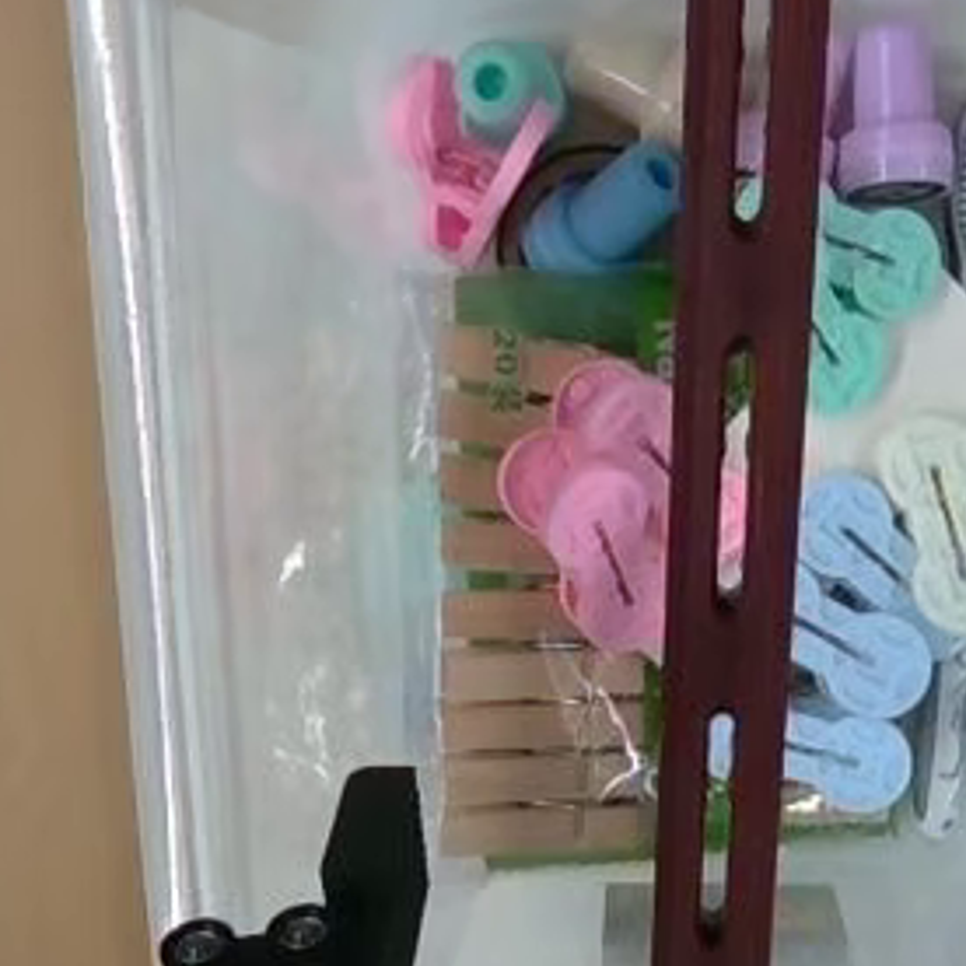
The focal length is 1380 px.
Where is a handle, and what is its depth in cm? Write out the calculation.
Pixel: (750, 246)
Endpoints: (671, 458), (804, 465)
Size in pixels = sqrt((804 - 671)^2 + (465 - 458)^2) = 133 px
Real size ≈ 1.8 cm
Depth = focal length * real size / size in pixels = 1380 * 1.8 / 133 = 18.7 cm
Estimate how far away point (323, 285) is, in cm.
32.4
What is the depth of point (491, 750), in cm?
35.2
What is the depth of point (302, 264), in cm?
31.3
